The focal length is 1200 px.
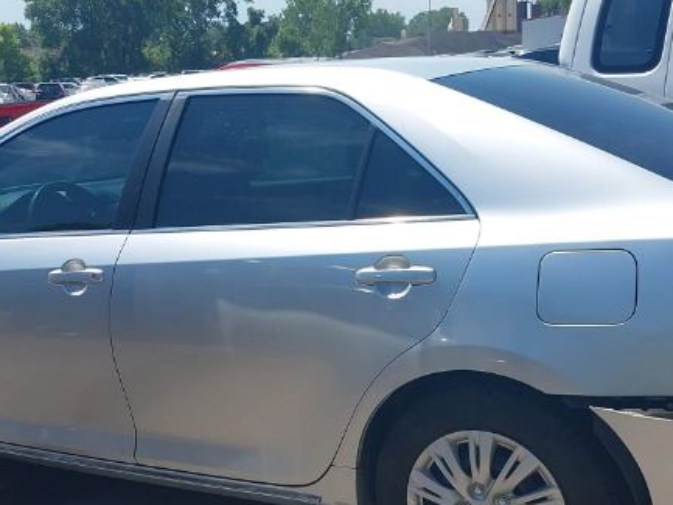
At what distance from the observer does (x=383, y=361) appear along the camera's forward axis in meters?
3.55

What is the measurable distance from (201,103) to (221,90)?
0.29 ft

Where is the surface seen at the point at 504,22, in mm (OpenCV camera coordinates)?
(10082, -13783, 72541)

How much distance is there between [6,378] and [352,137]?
1674 millimetres

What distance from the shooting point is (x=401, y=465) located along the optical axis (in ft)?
11.8

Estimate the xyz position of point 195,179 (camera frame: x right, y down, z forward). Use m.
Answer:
(-0.49, -0.25, 4.17)

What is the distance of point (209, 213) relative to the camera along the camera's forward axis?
4085 mm

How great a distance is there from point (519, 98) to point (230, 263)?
1080mm

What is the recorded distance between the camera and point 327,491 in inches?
150

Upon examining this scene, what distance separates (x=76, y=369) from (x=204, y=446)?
58 cm

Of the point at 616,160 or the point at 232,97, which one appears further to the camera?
the point at 232,97

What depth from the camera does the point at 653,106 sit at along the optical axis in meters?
4.25

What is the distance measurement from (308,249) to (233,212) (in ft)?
1.35

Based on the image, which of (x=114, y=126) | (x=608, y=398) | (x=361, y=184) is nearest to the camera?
(x=608, y=398)

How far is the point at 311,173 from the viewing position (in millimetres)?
3933

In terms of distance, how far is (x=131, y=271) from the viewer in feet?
13.4

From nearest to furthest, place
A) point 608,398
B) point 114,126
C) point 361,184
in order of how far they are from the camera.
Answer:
1. point 608,398
2. point 361,184
3. point 114,126

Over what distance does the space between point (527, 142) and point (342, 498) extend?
1258 millimetres

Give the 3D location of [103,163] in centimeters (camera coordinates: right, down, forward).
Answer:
(-86, -33, 447)

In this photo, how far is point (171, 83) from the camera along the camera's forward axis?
4.44 meters

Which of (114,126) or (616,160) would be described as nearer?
(616,160)

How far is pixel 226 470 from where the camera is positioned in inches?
158

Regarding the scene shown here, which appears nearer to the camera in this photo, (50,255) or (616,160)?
(616,160)
